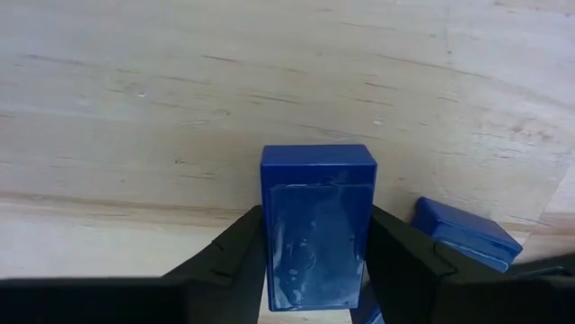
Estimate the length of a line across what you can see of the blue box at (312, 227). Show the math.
True size ≈ 3.0 cm
Endpoints: (266, 228), (367, 226)
Apparent size = √((367 − 266)² + (228 − 226)²) = 101 px
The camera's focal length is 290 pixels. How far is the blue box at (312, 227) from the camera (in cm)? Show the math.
Distance from the camera = focal length × true size ÷ apparent size = 290 × 3.0 ÷ 101 = 8.6 cm
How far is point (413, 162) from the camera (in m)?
0.10
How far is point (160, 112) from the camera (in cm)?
8.7
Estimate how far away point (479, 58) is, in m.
0.08
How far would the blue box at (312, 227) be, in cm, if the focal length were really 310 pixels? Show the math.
Distance from the camera = focal length × true size ÷ apparent size = 310 × 3.0 ÷ 101 = 9.2 cm
